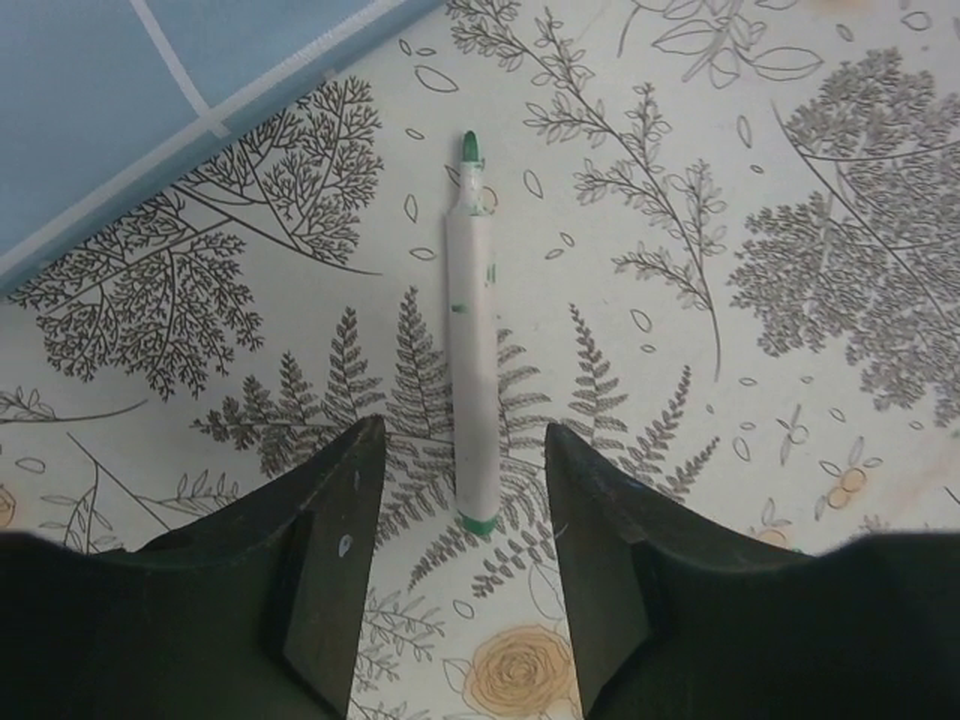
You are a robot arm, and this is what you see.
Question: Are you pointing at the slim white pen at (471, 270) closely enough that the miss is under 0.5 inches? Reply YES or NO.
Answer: NO

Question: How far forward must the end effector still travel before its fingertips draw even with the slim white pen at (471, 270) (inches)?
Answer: The approach-axis offset between the TCP and the slim white pen at (471, 270) is 1.3 inches.

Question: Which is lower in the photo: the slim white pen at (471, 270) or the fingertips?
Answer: The fingertips are lower in the photo.

